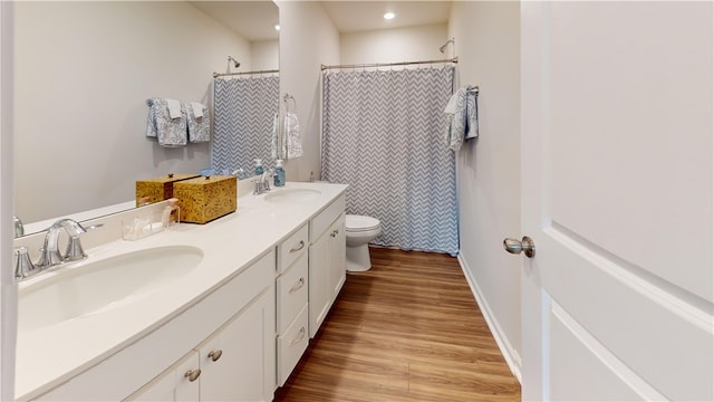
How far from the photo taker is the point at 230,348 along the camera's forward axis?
0.90m

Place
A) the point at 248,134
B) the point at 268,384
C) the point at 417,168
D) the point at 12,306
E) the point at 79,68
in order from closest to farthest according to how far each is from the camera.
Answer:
the point at 12,306 → the point at 79,68 → the point at 268,384 → the point at 248,134 → the point at 417,168

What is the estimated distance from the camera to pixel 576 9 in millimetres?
600

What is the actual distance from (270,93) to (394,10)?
2.01 metres

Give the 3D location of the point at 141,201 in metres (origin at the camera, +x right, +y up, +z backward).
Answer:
(-0.84, 0.00, -1.22)

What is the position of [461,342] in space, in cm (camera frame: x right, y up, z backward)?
(59, -80, -179)

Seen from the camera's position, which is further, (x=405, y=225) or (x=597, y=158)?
(x=405, y=225)

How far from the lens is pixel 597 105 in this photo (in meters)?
0.54

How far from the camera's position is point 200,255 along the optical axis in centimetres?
102

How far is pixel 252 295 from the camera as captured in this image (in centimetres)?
101

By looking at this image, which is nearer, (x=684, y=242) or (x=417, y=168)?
(x=684, y=242)

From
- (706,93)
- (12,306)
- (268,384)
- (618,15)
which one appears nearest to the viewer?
(12,306)

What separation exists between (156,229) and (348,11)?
310 cm

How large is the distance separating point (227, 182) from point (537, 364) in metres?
1.34

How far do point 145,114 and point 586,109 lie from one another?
1.38 meters

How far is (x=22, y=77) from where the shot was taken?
81cm

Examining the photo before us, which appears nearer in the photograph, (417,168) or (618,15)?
(618,15)

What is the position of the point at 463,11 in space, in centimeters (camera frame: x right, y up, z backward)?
(90, 159, -265)

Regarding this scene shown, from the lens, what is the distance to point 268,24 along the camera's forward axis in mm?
2074

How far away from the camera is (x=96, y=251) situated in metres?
0.98

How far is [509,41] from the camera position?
5.09ft

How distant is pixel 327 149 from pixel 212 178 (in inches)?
80.4

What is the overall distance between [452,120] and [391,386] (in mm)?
1932
